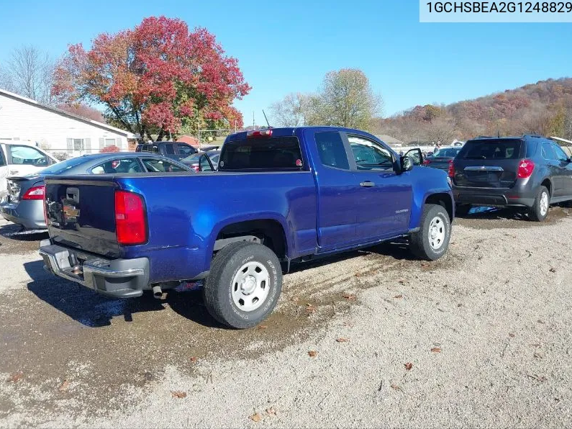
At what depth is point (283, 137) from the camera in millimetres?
5131

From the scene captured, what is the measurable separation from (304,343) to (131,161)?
5.53 metres

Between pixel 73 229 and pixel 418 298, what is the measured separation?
3.64m

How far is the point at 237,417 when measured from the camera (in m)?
2.95

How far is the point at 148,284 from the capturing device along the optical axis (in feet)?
12.1

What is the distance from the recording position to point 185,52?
3216cm

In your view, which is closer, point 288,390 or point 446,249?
point 288,390

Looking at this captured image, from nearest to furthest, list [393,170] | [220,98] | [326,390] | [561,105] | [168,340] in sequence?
[326,390] < [168,340] < [393,170] < [220,98] < [561,105]

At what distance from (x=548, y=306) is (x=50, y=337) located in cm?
496

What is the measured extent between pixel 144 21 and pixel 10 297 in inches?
1207

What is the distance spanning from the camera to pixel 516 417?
2.90m

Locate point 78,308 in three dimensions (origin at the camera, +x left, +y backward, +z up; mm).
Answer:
(2226, -4851, -1005)

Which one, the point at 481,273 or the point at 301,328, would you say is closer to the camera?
the point at 301,328

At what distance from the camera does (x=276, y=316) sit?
4.62 meters

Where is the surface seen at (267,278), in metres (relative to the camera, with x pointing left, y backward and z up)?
(0.18, -4.38, -0.62)

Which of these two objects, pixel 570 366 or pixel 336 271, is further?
pixel 336 271

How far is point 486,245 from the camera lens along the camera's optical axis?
7.67 meters

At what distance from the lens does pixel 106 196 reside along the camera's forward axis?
11.9ft

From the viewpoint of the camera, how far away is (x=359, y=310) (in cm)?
474

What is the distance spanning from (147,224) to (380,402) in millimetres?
2139

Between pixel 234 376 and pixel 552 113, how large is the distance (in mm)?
86075

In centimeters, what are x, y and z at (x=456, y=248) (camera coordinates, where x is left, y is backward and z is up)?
(-280, -747, -56)

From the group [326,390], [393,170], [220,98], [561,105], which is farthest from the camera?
[561,105]
